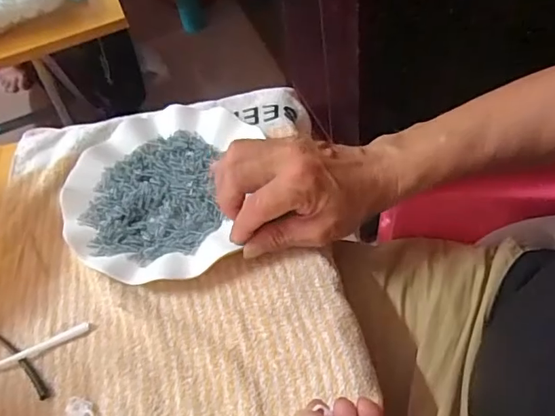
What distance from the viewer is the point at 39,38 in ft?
2.106

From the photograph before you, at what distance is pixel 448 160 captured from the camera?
38.9cm

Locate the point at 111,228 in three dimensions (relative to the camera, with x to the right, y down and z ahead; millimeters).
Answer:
(-137, 17, 413)

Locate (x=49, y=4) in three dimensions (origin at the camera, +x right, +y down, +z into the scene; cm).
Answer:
(-28.6, -25.6, 63.3)

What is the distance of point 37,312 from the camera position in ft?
1.314

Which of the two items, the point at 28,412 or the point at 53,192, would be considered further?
the point at 53,192

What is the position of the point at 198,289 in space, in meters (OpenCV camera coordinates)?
(-0.063, 0.065, 0.394)

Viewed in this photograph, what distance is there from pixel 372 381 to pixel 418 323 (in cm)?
9.1

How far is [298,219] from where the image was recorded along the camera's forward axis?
368 mm

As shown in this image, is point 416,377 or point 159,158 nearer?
point 416,377

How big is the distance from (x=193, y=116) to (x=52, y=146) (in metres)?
0.149

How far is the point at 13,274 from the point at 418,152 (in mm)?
351

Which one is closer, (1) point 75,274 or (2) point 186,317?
(2) point 186,317

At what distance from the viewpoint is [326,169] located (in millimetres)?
348

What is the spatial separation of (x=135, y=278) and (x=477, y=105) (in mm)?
307

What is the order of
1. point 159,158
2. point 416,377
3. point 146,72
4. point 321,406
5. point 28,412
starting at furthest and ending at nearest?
point 146,72, point 159,158, point 416,377, point 28,412, point 321,406

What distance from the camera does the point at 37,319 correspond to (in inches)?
15.61

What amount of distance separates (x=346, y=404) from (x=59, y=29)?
0.597m

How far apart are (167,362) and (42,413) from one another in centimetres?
9.2

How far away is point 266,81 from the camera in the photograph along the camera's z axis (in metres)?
1.638

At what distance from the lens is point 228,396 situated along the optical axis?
34.1 centimetres

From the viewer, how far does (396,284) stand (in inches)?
16.82

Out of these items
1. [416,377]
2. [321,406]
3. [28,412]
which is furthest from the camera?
[416,377]
